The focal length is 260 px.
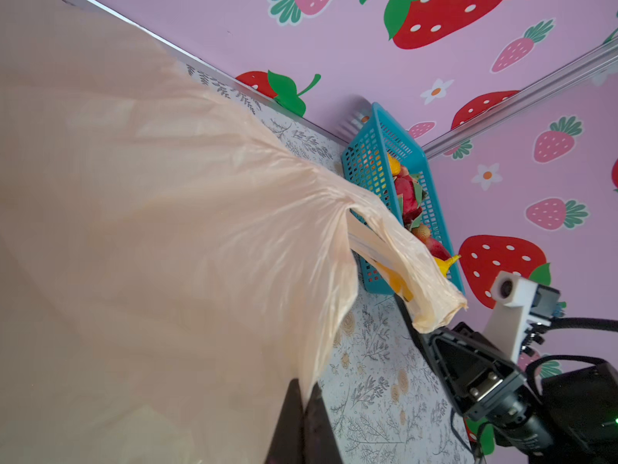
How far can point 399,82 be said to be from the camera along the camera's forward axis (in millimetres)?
512

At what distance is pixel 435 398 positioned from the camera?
0.54 m

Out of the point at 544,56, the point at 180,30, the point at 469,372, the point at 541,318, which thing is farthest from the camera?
the point at 544,56

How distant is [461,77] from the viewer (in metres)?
0.54

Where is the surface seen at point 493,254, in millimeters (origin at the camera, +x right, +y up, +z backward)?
(459, -54, -652)

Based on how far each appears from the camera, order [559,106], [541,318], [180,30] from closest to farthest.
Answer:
[541,318]
[180,30]
[559,106]

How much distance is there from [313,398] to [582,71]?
825mm

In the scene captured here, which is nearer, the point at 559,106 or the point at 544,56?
the point at 544,56

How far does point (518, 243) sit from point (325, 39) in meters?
0.60

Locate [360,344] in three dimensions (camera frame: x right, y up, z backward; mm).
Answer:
(82, -172, -415)

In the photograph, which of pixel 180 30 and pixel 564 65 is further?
pixel 564 65

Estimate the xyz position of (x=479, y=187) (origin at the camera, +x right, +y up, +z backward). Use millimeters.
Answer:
(441, 105, -685)

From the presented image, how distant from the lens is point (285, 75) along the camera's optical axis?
0.43 meters

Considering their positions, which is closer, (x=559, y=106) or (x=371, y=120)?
(x=371, y=120)

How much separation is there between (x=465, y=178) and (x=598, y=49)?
307 mm

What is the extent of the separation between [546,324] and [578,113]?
0.56m

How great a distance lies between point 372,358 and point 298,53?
46.9 centimetres

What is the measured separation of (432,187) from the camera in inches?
24.76

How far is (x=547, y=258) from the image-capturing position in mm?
585

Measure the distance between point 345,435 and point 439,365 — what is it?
0.18 meters

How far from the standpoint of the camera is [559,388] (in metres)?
0.25

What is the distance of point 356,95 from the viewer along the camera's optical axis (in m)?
0.51

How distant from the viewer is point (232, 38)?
0.36 meters
